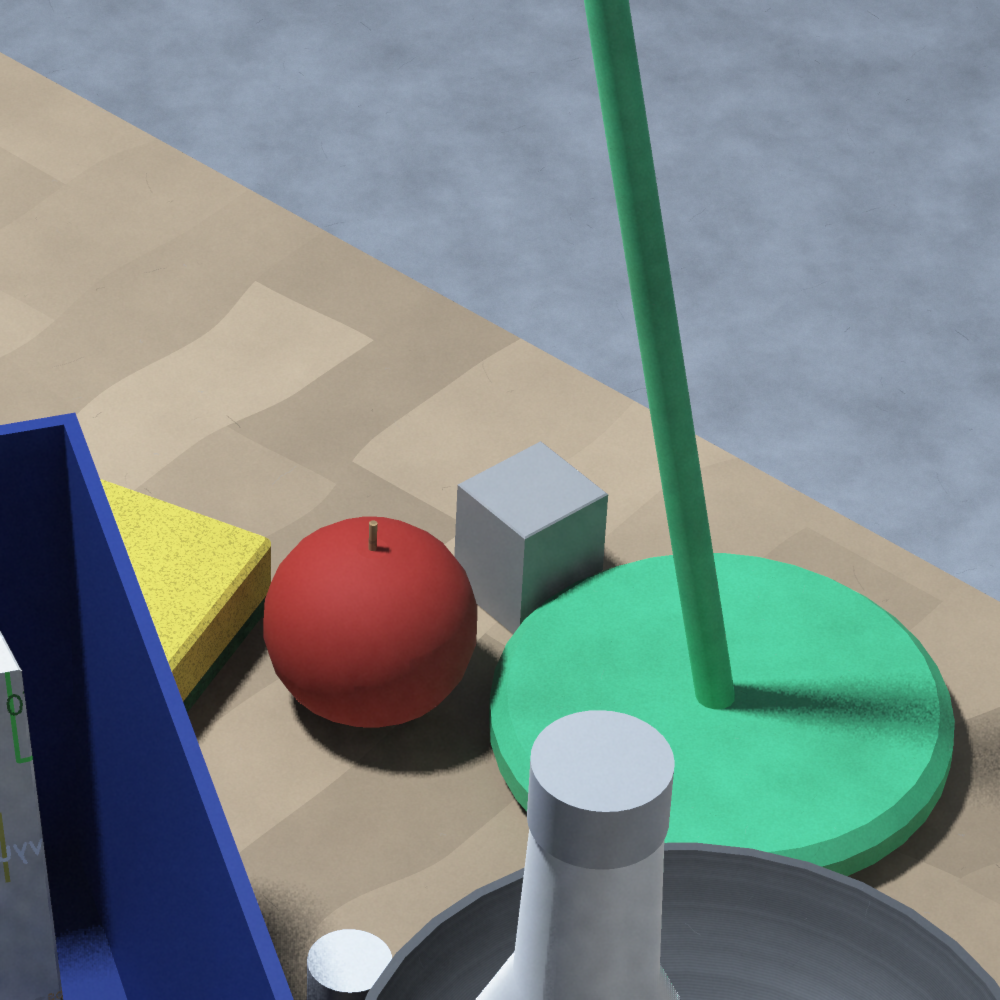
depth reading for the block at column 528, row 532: 4.4 feet.
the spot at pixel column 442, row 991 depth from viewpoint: 4.0 feet.
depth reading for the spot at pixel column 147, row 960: 3.9 feet.
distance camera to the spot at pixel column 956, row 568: 8.7 feet.
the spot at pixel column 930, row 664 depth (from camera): 4.4 feet.
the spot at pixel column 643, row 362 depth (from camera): 4.1 feet.
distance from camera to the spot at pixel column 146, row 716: 3.7 feet.
